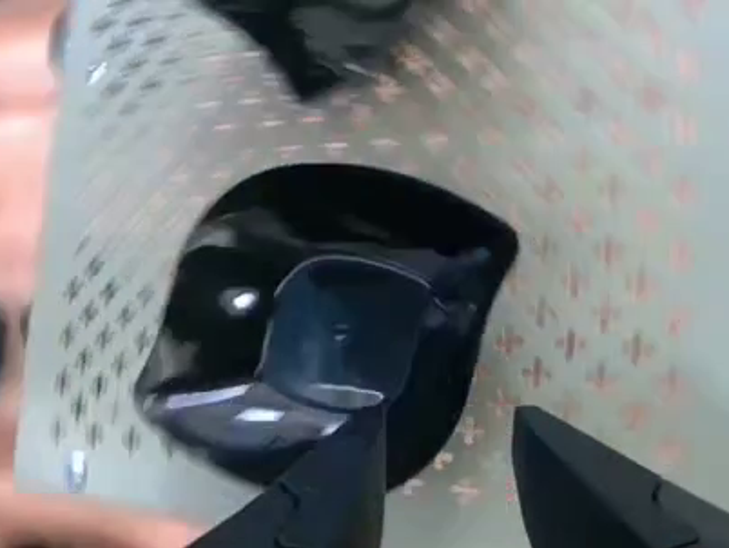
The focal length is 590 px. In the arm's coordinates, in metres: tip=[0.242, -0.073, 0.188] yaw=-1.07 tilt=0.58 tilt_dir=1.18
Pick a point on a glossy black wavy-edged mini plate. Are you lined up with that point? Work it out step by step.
Glossy black wavy-edged mini plate: pixel (213, 323)
Spot straight below the gripper: (574, 394)
Gap right in the picture ≈ -0.076 m
Gap up in the picture ≈ 0.023 m
Picture right, in the arm's axes = (cos(yaw), sin(yaw)) = (cos(-1.07), sin(-1.07)) = (0.480, -0.877)
Picture up, in the arm's axes = (-sin(yaw), cos(yaw)) = (0.877, 0.480)
Move = gap right · picture right + gap up · picture up = -0.076 · (0.480, -0.877) + 0.023 · (0.877, 0.480) = (-0.016, 0.078) m
Goal = tip + move = (0.242, -0.073) + (-0.016, 0.078) = (0.226, 0.005) m
Distance to move = √((-0.016)² + 0.078²) = 0.080 m
Lined up (within 0.02 m)? 0.080 ≥ 0.02, so no
